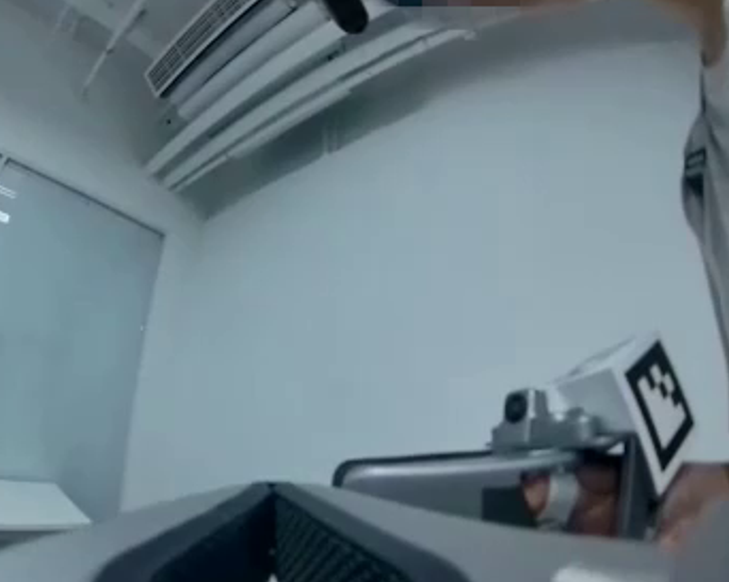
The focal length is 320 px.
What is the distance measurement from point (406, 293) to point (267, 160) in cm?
128.7

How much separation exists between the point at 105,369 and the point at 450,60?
2349mm

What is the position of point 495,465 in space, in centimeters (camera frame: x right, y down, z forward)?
(5.7, 6.8, 12.4)

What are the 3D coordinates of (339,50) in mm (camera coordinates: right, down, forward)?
(-41, -1118, 1365)

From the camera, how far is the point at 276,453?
45.26 inches

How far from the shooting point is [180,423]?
1.414m

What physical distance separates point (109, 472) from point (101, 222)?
1.378m

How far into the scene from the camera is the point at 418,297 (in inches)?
46.22

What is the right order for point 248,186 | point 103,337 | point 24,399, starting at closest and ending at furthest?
point 24,399, point 103,337, point 248,186

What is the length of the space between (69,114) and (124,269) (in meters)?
1.016

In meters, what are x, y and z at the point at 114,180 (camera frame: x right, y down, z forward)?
(-1.374, -0.702, 1.439)

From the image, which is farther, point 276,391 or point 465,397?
point 276,391

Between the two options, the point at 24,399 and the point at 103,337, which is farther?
the point at 103,337

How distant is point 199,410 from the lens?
1392 millimetres

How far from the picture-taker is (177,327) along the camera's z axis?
1.678m

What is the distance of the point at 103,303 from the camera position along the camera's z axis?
128.1 cm

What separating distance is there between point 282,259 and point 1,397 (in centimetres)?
148.3

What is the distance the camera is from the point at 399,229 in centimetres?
130.9

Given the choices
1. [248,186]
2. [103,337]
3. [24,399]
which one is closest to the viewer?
[24,399]

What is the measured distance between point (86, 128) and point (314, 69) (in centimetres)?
132.9

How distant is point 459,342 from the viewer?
1063 mm

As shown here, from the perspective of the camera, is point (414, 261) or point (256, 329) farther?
point (256, 329)

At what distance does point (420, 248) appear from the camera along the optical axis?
124.0 centimetres
